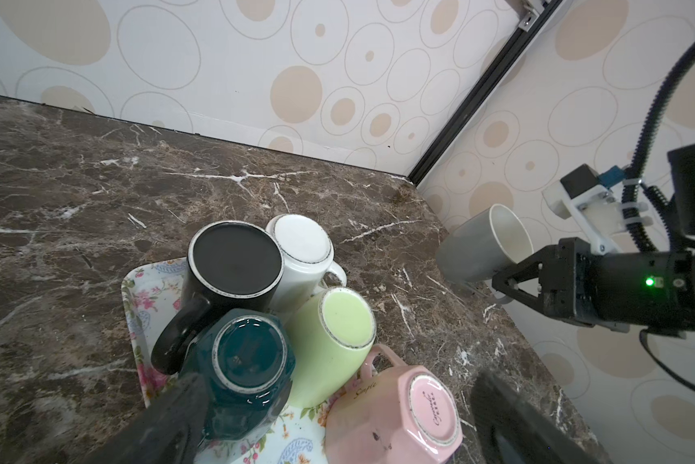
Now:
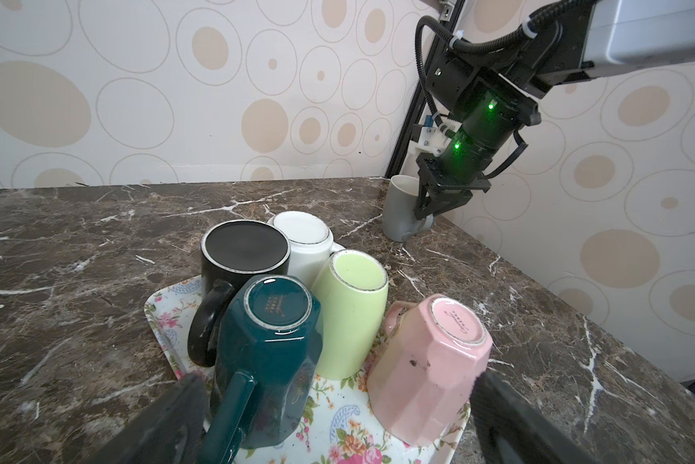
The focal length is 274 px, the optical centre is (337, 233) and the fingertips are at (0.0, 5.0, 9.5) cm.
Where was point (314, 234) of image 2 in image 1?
[313, 250]
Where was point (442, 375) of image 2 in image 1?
[401, 462]
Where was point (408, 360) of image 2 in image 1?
[371, 430]
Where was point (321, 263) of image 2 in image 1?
[313, 285]
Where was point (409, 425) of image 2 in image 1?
out of view
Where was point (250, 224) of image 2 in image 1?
[247, 229]
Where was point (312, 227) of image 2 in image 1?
[314, 239]
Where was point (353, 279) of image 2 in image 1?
[338, 330]
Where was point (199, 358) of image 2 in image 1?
[162, 368]
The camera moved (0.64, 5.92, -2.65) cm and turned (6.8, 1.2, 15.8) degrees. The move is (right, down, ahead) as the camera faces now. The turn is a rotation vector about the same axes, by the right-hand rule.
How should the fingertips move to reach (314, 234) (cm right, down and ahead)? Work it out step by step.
In image 1: (313, 250)
Lens distortion: small
With the camera's turn undone = (313, 250) rotated by (-6.8, -1.2, -15.8) degrees = (317, 290)
Shift in y = 290 - 234 = 56 px
Pixels from centre = 290 - 233 = 57 px
Depth = (focal length × move down - pixels from centre × move ahead) / shift = (274 × 5.92 - 57 × (-2.65)) / 56 = (1622.08 - (-151.05)) / 56 = 1773.13 / 56 = 31.7 cm
Right of the camera = (x - centre x) × depth / focal length = (314 - 337) × 31.7 / 274 = -2.7 cm
Down from the camera = (y - centre y) × depth / focal length = (234 - 233) × 31.7 / 274 = 0.1 cm
From the fingertips = (right, down, depth) - fingertips = (-2.7, 0.1, 31.7) - (0.0, 5.0, 9.5) = (-2.7, -4.9, 22.2) cm
If I closed now, would that point be between the fingertips? no
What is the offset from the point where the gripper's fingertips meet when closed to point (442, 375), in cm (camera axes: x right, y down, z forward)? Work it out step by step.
In image 1: (401, 462)
Lens distortion: small
With the camera's turn undone = (401, 462) rotated by (-6.8, -1.2, -15.8) degrees = (473, 492)
Shift in y = 492 - 375 = 117 px
Pixels from centre = 492 - 233 = 259 px
Depth = (focal length × move down - pixels from centre × move ahead) / shift = (274 × 5.92 - 259 × (-2.65)) / 117 = (1622.08 - (-686.35)) / 117 = 2308.43 / 117 = 19.7 cm
Right of the camera ≈ 7.6 cm
Down from the camera ≈ 9.6 cm
From the fingertips = (right, down, depth) - fingertips = (7.6, 9.6, 19.7) - (0.0, 5.0, 9.5) = (7.6, 4.6, 10.2) cm
If I closed now, would that point be between the fingertips? no
